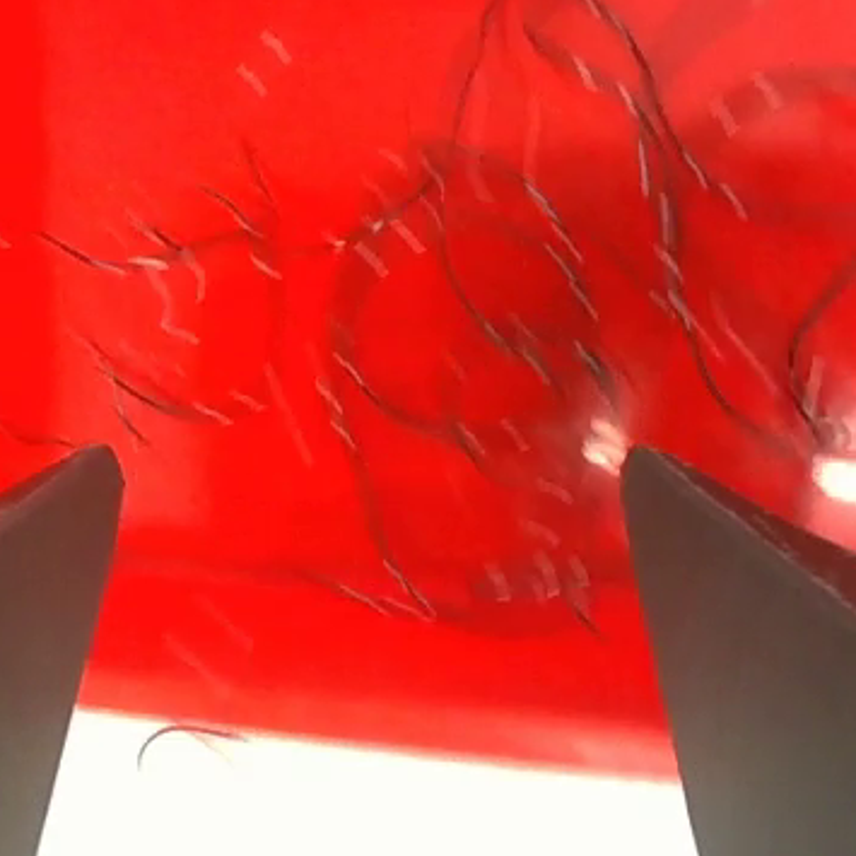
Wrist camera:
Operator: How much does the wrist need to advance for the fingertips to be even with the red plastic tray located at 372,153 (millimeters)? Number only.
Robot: 161
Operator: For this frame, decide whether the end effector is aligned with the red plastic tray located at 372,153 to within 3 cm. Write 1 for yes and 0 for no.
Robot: 0
